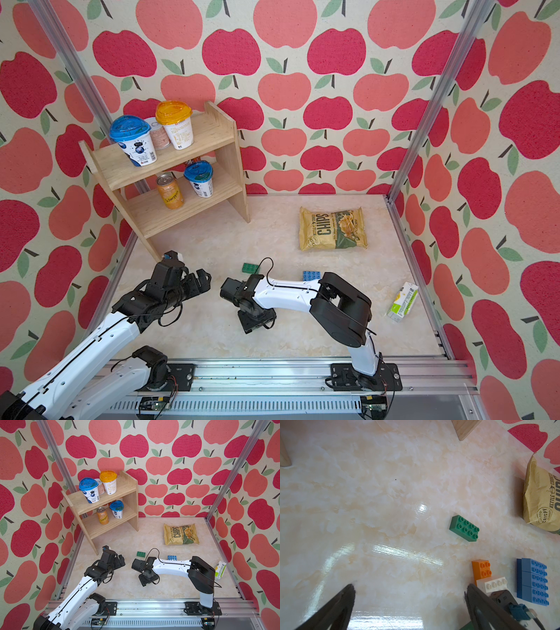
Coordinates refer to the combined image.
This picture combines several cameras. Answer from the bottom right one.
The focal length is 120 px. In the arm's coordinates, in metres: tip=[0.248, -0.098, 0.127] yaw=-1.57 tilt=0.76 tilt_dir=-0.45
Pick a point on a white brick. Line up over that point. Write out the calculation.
White brick: pixel (493, 583)
Spot straight below the gripper: (385, 568)
Error right in the image ~ 0.211 m
Error up in the image ~ -0.035 m
Image right, in the arm's axes = (cos(yaw), sin(yaw)) = (cos(-1.57), sin(-1.57)) = (0.001, -1.000)
Image up, in the arm's axes = (-sin(yaw), cos(yaw)) = (1.000, 0.001)
Move = error right * image right + error up * image up = 0.211 * (0.001, -1.000) + (-0.035) * (1.000, 0.001) = (-0.035, -0.211) m
Goal = tip + move = (0.248, -0.098) + (-0.035, -0.211) = (0.213, -0.309) m
Length of the move = sqrt((-0.035)**2 + (-0.211)**2) = 0.214 m
Lined up before the move (within 0.02 m)? 0.214 >= 0.02, so no
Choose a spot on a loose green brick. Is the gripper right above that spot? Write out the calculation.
Loose green brick: pixel (463, 527)
Spot straight below the gripper: (385, 568)
Error right in the image ~ 0.161 m
Error up in the image ~ 0.070 m
Image right, in the arm's axes = (cos(yaw), sin(yaw)) = (cos(-1.57), sin(-1.57)) = (0.001, -1.000)
Image up, in the arm's axes = (-sin(yaw), cos(yaw)) = (1.000, 0.001)
Move = error right * image right + error up * image up = 0.161 * (0.001, -1.000) + 0.070 * (1.000, 0.001) = (0.070, -0.161) m
Goal = tip + move = (0.248, -0.098) + (0.070, -0.161) = (0.318, -0.259) m
Length of the move = sqrt(0.070**2 + (-0.161)**2) = 0.176 m
Lined up (within 0.02 m)? 0.176 >= 0.02, so no
